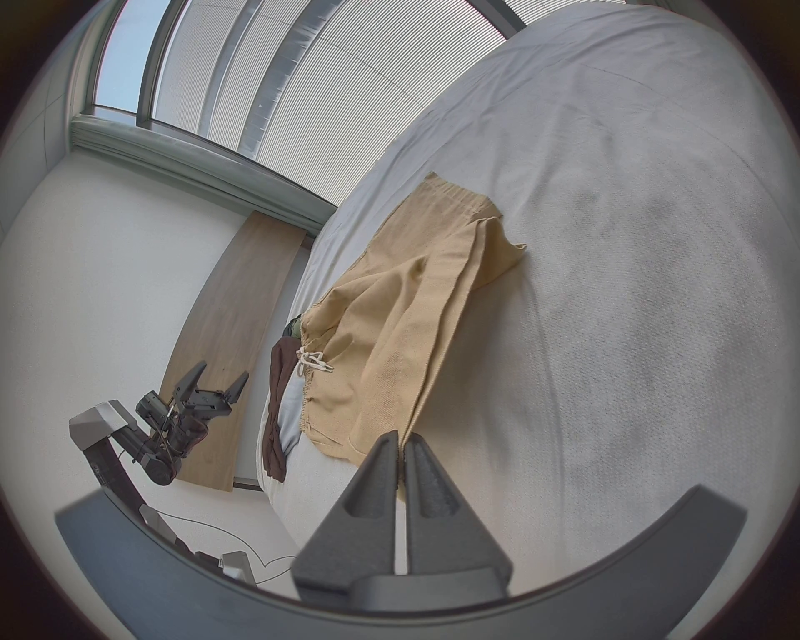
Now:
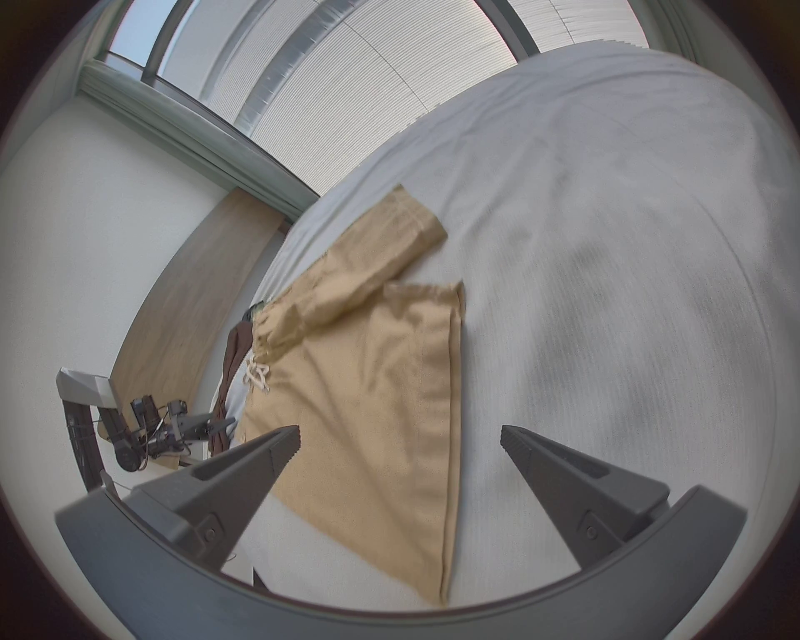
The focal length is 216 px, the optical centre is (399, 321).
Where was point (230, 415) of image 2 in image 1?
[285, 433]
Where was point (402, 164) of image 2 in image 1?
[424, 155]
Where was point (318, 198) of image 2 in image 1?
[336, 208]
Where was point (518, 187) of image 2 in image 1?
[566, 153]
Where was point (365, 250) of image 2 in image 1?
[410, 242]
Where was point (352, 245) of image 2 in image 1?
[393, 241]
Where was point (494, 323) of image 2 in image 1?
[587, 287]
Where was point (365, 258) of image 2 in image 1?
[413, 249]
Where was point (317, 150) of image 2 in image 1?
[326, 161]
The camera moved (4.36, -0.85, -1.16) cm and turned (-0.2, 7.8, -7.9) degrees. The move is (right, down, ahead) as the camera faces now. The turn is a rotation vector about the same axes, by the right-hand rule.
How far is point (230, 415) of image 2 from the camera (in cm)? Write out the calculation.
Match in image 1: (285, 433)
Lens distortion: too large to triangulate
Depth ≈ 41.6 cm
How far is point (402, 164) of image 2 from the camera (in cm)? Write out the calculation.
Match in image 1: (424, 155)
Lens distortion: too large to triangulate
Depth ≈ 43.7 cm
